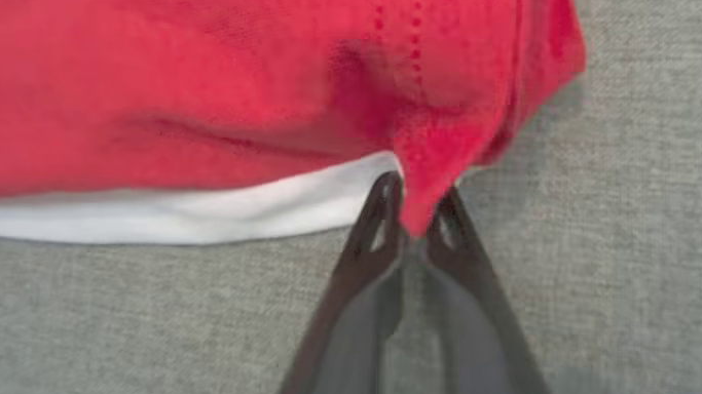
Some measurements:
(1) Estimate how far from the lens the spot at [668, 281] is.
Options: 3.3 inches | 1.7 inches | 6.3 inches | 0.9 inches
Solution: 3.3 inches
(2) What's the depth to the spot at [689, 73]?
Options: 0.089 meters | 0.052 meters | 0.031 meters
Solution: 0.089 meters
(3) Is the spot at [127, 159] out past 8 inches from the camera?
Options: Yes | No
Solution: No
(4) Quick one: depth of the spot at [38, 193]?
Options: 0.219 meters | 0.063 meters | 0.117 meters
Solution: 0.117 meters
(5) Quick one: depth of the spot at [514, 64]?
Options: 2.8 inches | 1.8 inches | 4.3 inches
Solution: 2.8 inches
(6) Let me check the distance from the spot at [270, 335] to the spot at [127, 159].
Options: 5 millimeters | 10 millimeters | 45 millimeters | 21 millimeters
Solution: 45 millimeters
